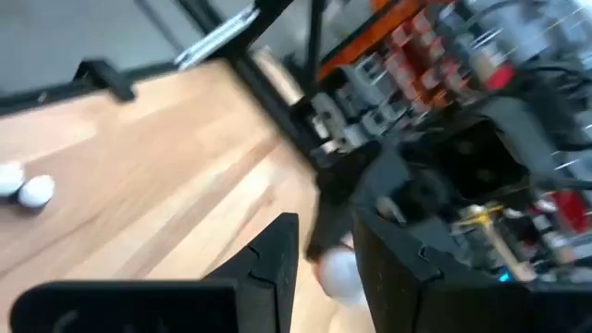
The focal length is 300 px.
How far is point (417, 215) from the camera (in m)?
0.184
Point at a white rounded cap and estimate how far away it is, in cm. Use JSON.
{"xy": [35, 193], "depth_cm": 21.8}
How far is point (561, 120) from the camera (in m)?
0.188
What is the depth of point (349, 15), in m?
2.259
